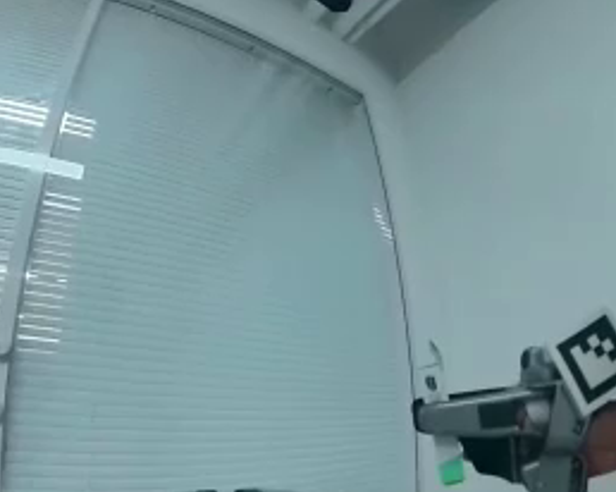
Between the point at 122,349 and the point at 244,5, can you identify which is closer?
the point at 122,349

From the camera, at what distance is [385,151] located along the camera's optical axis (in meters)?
1.339

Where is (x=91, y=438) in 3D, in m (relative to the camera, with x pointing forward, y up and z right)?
(0.499, -0.340, -0.370)

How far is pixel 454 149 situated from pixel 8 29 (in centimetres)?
139.8

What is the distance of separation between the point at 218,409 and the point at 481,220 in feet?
3.182

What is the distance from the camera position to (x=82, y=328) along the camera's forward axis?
0.557 m

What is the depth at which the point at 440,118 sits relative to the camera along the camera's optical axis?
1.368 meters

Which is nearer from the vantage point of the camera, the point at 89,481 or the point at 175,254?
the point at 89,481

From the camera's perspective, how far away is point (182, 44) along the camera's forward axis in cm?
97.5

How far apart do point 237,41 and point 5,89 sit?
738 millimetres

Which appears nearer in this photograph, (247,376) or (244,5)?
(247,376)

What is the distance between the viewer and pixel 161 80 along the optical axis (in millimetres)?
876

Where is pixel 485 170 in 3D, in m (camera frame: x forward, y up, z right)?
(1.184, 0.249, 0.580)

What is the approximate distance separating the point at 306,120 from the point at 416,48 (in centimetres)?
73.3

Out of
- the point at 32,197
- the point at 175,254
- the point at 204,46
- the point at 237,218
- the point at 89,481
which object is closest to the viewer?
the point at 89,481

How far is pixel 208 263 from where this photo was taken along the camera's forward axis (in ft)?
2.521

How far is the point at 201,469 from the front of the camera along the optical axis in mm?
600

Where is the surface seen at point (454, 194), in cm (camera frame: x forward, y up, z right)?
(125.8, 17.9, 50.2)

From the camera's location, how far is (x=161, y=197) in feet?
2.474

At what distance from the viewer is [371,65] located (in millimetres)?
1535

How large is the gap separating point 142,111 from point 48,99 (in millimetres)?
223

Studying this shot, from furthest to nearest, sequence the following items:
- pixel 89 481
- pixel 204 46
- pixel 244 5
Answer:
pixel 244 5 > pixel 204 46 > pixel 89 481

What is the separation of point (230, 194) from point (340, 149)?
1.593 ft
